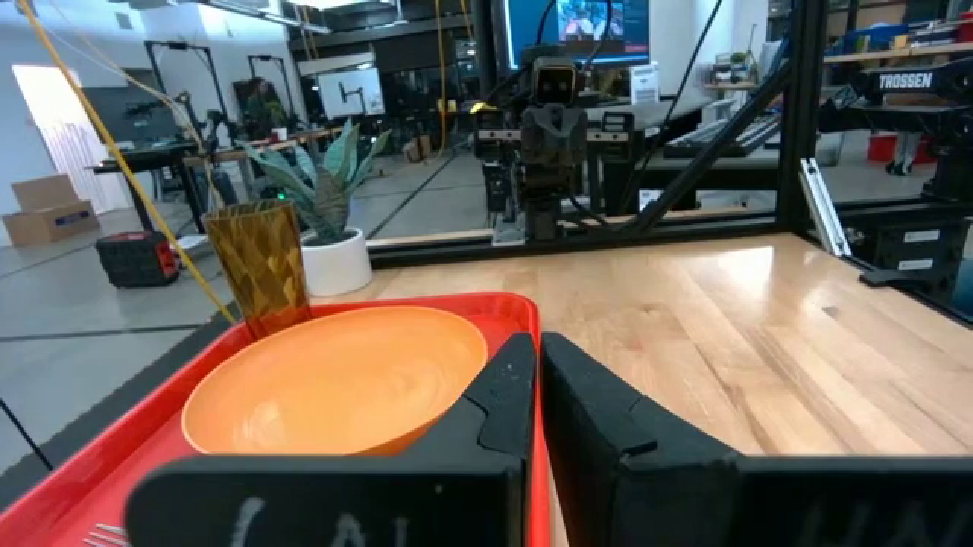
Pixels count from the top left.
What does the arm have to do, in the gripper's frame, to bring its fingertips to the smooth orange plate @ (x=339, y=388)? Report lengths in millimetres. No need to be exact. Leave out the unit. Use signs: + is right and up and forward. [-151, -196, 296]
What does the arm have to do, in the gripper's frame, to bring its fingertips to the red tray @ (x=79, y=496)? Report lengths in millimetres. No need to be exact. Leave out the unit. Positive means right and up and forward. [-311, -216, 183]
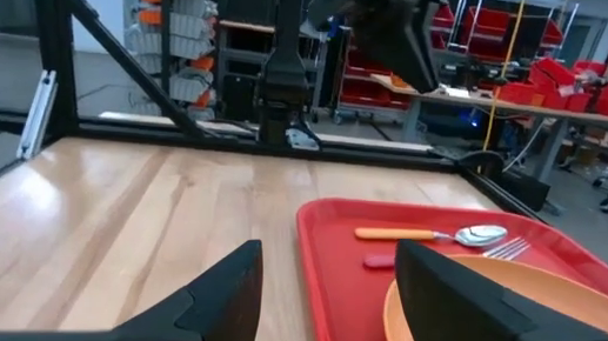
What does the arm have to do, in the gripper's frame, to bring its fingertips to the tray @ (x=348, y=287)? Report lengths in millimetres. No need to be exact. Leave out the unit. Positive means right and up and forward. [44, -161, 210]
